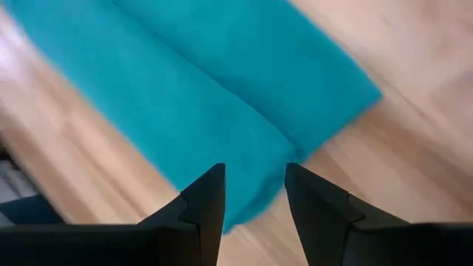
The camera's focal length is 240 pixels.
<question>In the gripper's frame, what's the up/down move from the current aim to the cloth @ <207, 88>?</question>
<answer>Moving 1.9 cm up aligns it.</answer>
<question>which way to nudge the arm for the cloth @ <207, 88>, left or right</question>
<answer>That's left.</answer>
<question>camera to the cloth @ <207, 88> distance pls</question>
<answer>That's 20.5 cm.</answer>
